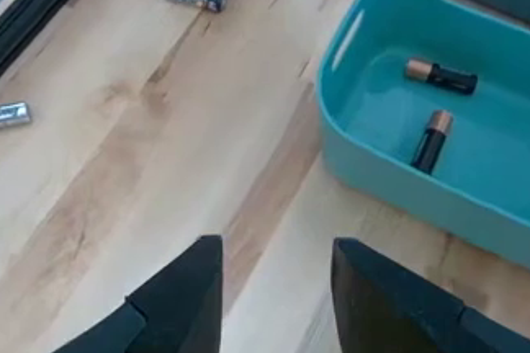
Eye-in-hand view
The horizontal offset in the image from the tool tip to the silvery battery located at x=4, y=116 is 16.4 cm to the left.
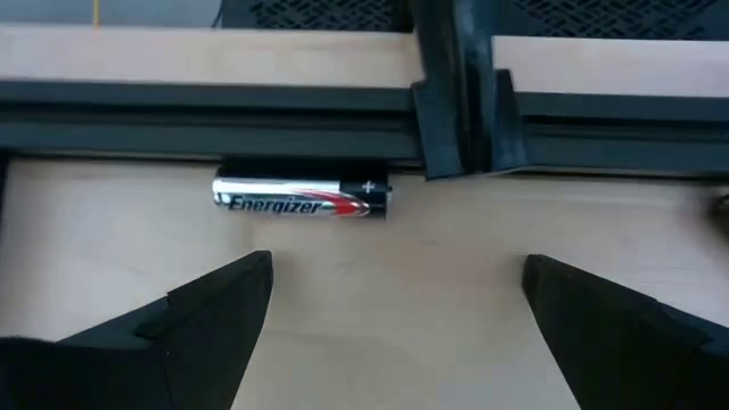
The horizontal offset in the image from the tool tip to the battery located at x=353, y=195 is 1.4 cm to the left.
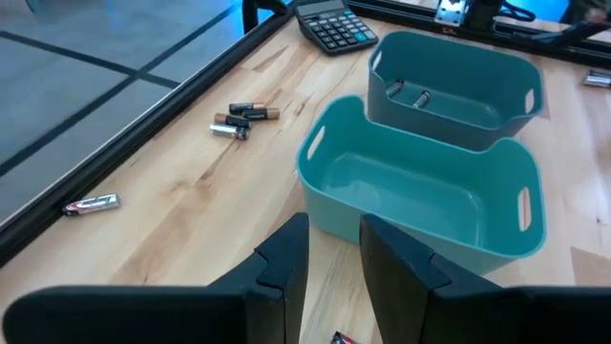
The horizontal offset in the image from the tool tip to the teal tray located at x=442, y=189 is 14.2 cm to the right.
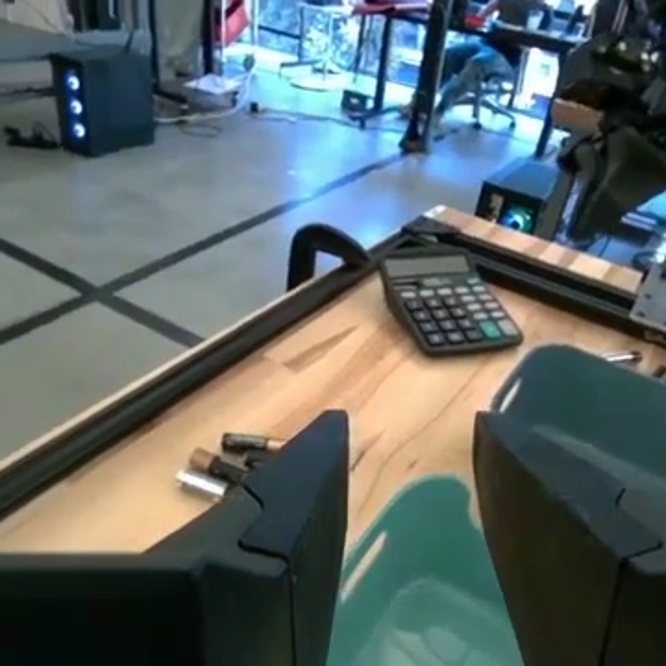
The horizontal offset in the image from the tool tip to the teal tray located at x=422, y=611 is 2.5 cm to the right.
